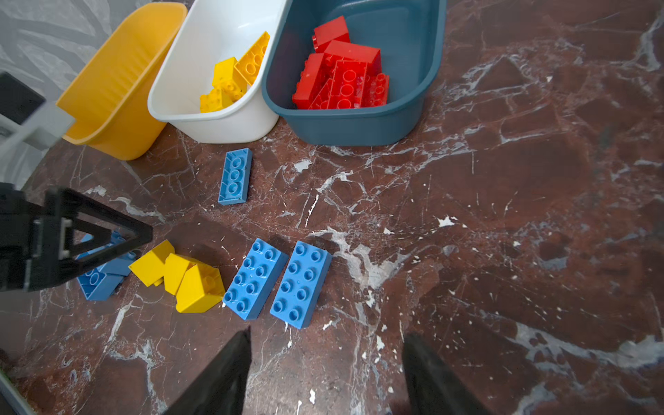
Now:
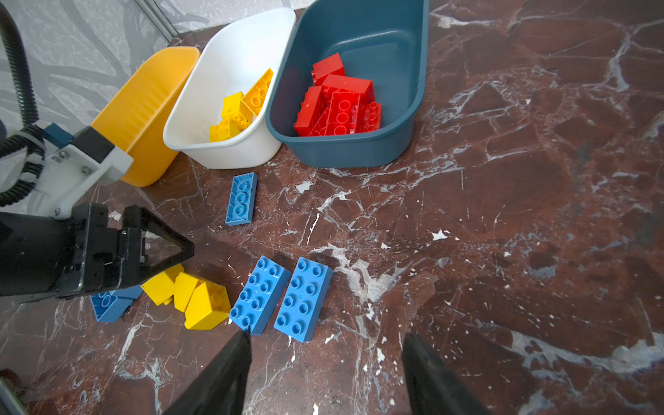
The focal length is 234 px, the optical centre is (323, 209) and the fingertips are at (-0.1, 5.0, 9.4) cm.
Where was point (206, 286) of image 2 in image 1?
[198, 269]
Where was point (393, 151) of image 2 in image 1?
[399, 130]
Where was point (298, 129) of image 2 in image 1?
[297, 101]
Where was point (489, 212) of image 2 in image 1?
[499, 199]
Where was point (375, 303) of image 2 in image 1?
[375, 290]
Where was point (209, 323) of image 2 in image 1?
[202, 306]
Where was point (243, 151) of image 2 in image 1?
[237, 124]
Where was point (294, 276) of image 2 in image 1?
[291, 261]
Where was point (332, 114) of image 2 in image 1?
[335, 86]
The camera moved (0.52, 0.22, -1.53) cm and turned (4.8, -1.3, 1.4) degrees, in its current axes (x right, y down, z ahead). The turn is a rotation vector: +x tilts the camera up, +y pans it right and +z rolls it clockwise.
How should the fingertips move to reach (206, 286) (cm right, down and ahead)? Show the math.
Match in image 1: (198, 269)
Lens distortion: small
With the camera's turn undone = (198, 269) rotated by (-4.8, 1.3, -1.4) degrees = (203, 293)
Shift in y = 293 − 286 = 7 px, too small to triangulate
Estimated depth ≈ 23.8 cm
Right of the camera ≈ -11.8 cm
Down from the camera ≈ 7.4 cm
Offset = (right, down, depth) − fingertips = (-11.8, 7.4, 23.8) − (-0.1, 5.0, 9.4) = (-11.7, 2.4, 14.4) cm
Between the fingers? no
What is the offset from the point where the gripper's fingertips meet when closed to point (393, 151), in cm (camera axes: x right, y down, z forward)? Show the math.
Match in image 1: (399, 130)
Lens distortion: small
With the camera's turn undone = (399, 130) rotated by (-4.8, 1.3, -1.4) degrees = (401, 149)
Shift in x = 401 − 393 = 8 px, too small to triangulate
Estimated depth ≈ 23.6 cm
Right of the camera ≈ 7.0 cm
Down from the camera ≈ -5.4 cm
Offset = (right, down, depth) − fingertips = (7.0, -5.4, 23.6) − (-0.1, 5.0, 9.4) = (7.1, -10.4, 14.2) cm
Between the fingers? no
